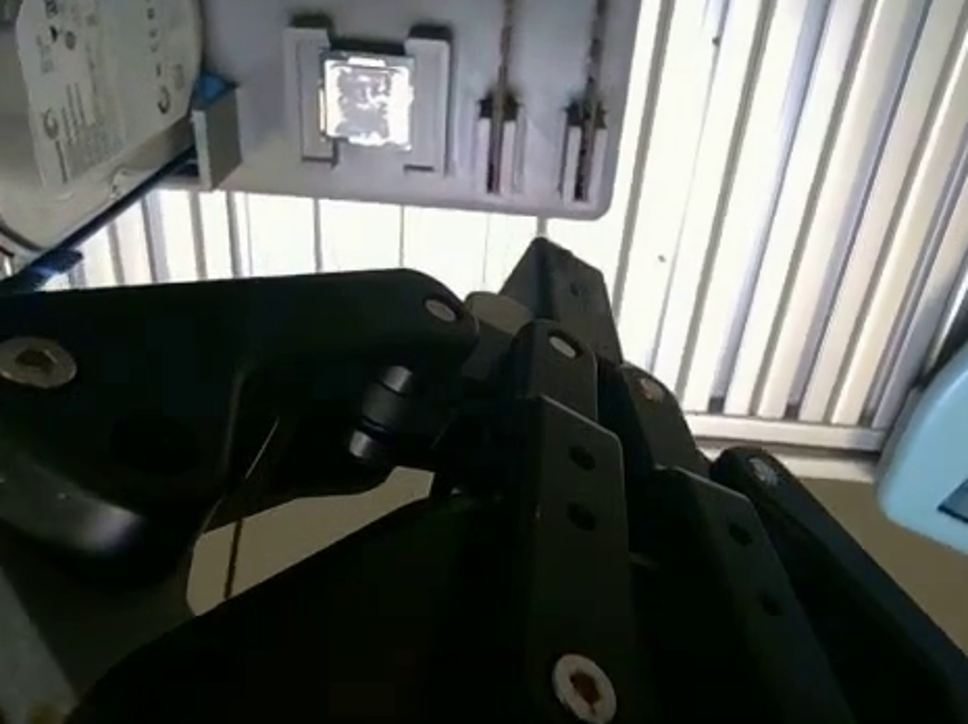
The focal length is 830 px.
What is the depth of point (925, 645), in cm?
9.0
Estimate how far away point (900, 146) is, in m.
0.35
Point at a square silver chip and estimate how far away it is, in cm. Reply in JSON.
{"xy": [365, 86], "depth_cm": 32.5}
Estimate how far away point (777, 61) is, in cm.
33.8
